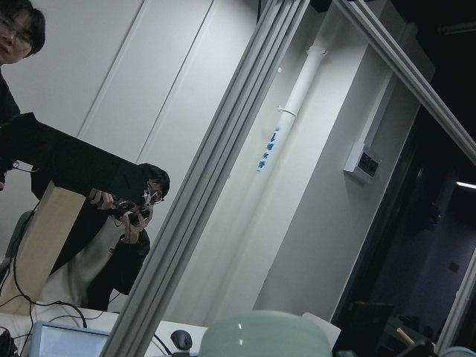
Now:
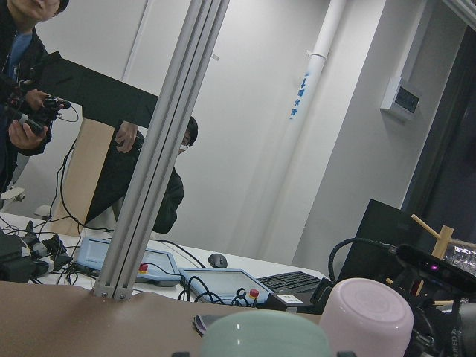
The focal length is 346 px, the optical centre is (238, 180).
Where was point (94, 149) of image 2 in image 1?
[60, 219]
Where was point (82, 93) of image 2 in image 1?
[55, 159]
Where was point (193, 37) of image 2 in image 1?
[208, 161]
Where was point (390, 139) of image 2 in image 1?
[350, 199]
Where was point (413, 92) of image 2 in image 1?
[373, 158]
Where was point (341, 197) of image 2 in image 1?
[300, 254]
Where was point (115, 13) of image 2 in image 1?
[90, 47]
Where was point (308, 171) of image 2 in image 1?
[271, 225]
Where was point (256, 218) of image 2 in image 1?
[214, 267]
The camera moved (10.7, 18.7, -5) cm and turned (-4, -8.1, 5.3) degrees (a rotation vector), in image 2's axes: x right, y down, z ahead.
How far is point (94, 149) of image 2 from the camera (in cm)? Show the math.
Same point in image 1: (60, 219)
Lens distortion: small
Corrected for the turn = (60, 219) rotated by (4, 8.1, -5.3) degrees = (122, 206)
Shift in y = 206 - 149 = 57 px
Pixels from centre = 206 - 180 = 26 px
Depth = (focal length · move down - pixels from centre · move ahead) / shift = (346 · 18.7 - 26 · (-5)) / 57 = (6470.2 - (-130)) / 57 = 6600.2 / 57 = 115.8 cm
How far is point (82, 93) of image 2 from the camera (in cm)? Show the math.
Same point in image 1: (55, 159)
Lens distortion: small
Corrected for the turn = (55, 159) rotated by (4, 8.1, -5.3) degrees = (111, 151)
Shift in y = 151 - 93 = 58 px
Pixels from centre = 151 - 180 = -29 px
Depth = (focal length · move down - pixels from centre · move ahead) / shift = (346 · 18.7 - (-29) · (-5)) / 58 = (6470.2 - 145) / 58 = 6325.2 / 58 = 109.1 cm
